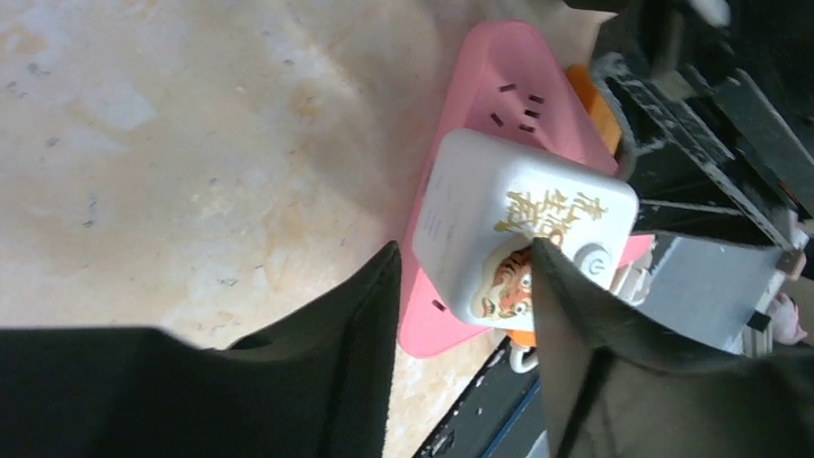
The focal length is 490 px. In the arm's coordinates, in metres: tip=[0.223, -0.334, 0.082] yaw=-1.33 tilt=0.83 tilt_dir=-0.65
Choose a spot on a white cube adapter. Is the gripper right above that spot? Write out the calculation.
White cube adapter: pixel (512, 199)
Going straight down, the gripper lands at: (467, 250)
Offset right in the image: about 0.011 m
Offset up in the image: about 0.016 m
Image right, in the arm's axes = (cos(yaw), sin(yaw)) = (cos(-1.33), sin(-1.33)) = (0.238, -0.971)
Image up, in the arm's axes = (-sin(yaw), cos(yaw)) = (0.971, 0.238)
Move = offset right * image right + offset up * image up = 0.011 * (0.238, -0.971) + 0.016 * (0.971, 0.238) = (0.018, -0.007) m
Goal = tip + move = (0.223, -0.334) + (0.018, -0.007) = (0.241, -0.341) m
Distance to move = sqrt(0.018^2 + (-0.007)^2) = 0.019 m
Lined up (within 0.02 m)? 0.019 < 0.02, so yes
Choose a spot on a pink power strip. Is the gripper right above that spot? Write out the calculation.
Pink power strip: pixel (512, 63)
Going straight down, the gripper lands at: (467, 250)
Offset right in the image: about 0.058 m
Offset up in the image: about 0.046 m
Image right, in the arm's axes = (cos(yaw), sin(yaw)) = (cos(-1.33), sin(-1.33)) = (0.238, -0.971)
Image up, in the arm's axes = (-sin(yaw), cos(yaw)) = (0.971, 0.238)
Move = offset right * image right + offset up * image up = 0.058 * (0.238, -0.971) + 0.046 * (0.971, 0.238) = (0.058, -0.045) m
Goal = tip + move = (0.223, -0.334) + (0.058, -0.045) = (0.281, -0.379) m
Distance to move = sqrt(0.058^2 + (-0.045)^2) = 0.073 m
Lined up (within 0.02 m)? 0.073 >= 0.02, so no
